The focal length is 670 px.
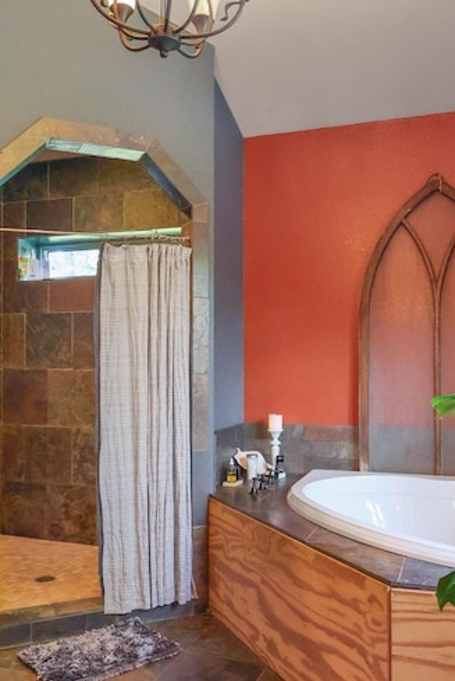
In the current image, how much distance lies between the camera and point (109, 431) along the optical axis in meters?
3.10

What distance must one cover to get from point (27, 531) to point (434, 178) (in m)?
3.25

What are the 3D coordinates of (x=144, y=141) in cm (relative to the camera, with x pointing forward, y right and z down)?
(304, -38, -92)

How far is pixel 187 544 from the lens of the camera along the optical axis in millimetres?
3164

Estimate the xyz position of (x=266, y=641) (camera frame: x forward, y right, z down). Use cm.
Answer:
(269, 16, 118)

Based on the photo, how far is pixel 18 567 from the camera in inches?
147

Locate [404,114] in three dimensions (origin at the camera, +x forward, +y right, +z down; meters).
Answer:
(3.40, 0.93, -1.19)

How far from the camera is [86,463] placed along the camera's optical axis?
4211mm

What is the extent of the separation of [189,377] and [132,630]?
1137 mm

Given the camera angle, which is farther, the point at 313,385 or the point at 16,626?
the point at 313,385

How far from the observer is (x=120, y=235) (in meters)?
3.48

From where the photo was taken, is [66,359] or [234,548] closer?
[234,548]

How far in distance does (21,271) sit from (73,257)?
390 mm

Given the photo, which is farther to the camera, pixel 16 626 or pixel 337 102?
pixel 337 102

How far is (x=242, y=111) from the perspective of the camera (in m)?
3.63

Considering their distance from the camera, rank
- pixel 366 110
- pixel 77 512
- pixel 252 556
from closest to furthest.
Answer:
pixel 252 556 → pixel 366 110 → pixel 77 512

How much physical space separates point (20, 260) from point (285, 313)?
1.86 meters

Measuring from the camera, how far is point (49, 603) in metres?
3.05

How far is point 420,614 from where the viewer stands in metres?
1.96

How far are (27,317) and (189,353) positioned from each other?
5.46 ft

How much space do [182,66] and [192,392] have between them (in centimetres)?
158

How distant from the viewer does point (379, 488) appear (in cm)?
324

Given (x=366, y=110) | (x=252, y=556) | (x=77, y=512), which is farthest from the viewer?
(x=77, y=512)
